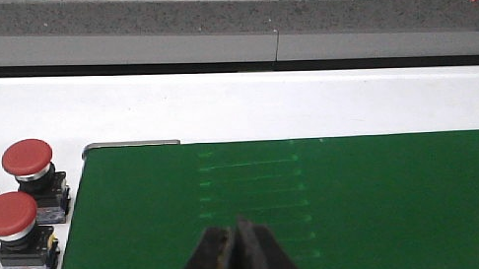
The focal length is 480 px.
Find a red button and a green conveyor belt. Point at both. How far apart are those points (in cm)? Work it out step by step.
Red button: at (27, 158), depth ≈ 37.8 cm
Green conveyor belt: at (427, 215), depth ≈ 34.8 cm
Gap in the image plane ≈ 30.2 cm
Depth gap = 37.8 - 34.8 = 3.0 cm
Total distance = sqrt(gap in the image plane^2 + depth gap^2) = sqrt(30.2^2 + 3.0^2) = 30.3 cm
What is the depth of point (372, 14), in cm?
53.1
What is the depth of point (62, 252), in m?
0.402
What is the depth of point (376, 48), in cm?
57.1
